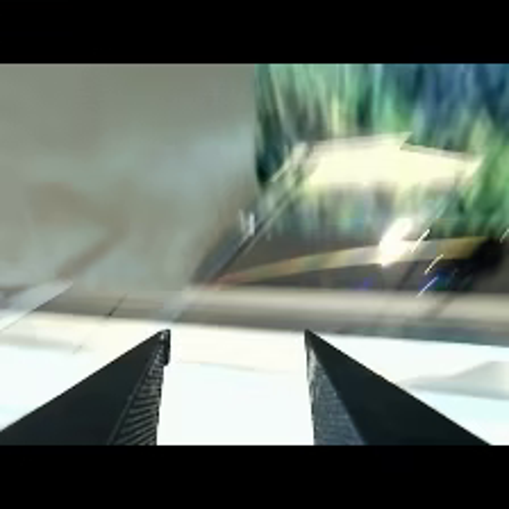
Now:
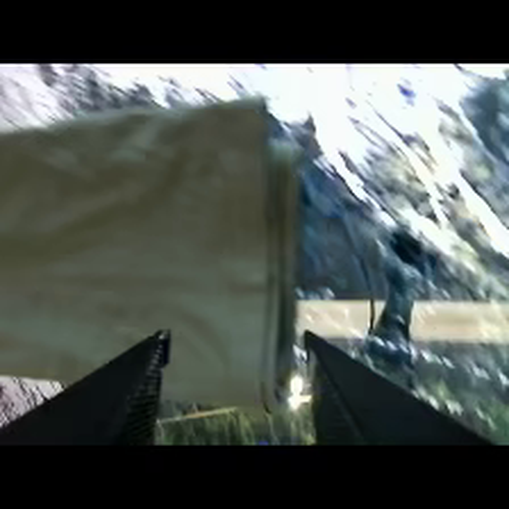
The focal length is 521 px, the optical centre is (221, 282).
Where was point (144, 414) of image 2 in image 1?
on the gripper
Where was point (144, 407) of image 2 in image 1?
on the gripper
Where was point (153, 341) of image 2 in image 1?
on the gripper
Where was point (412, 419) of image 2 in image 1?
on the gripper
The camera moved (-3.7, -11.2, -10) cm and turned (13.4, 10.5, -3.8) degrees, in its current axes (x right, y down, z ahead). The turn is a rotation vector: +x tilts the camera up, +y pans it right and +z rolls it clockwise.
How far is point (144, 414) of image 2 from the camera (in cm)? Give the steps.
In image 1: it moves with the camera, so can't triangulate
Estimated depth ≈ 14.0 cm
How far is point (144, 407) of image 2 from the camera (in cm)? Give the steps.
In image 1: it moves with the camera, so can't triangulate
Estimated depth ≈ 13.9 cm
